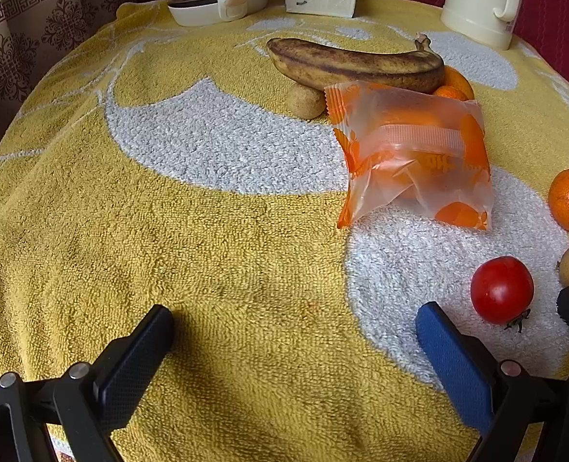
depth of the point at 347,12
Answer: 30.5 cm
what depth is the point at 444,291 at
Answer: 11.6 cm
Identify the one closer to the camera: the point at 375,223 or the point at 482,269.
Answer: the point at 482,269
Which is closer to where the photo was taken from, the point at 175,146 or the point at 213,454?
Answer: the point at 213,454
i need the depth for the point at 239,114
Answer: 19.0 cm
